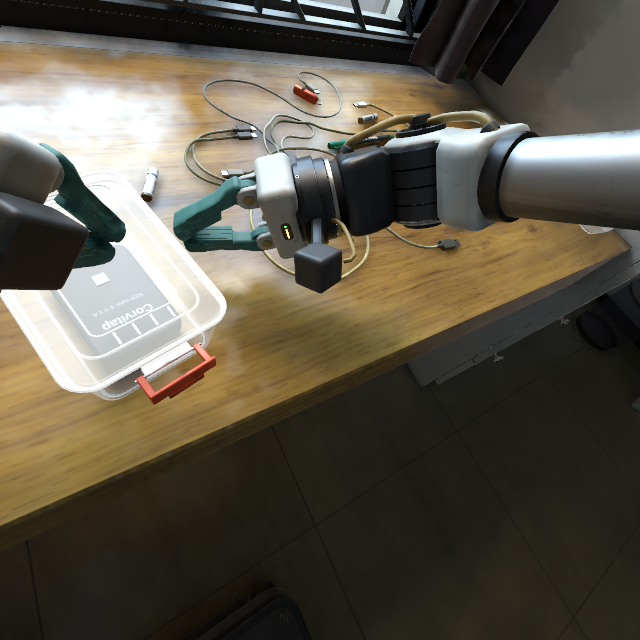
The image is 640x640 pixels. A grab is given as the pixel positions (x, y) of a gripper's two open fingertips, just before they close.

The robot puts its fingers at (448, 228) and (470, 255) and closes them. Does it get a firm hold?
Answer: No

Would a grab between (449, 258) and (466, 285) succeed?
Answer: No

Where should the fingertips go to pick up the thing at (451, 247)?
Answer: [[435, 237], [449, 257]]

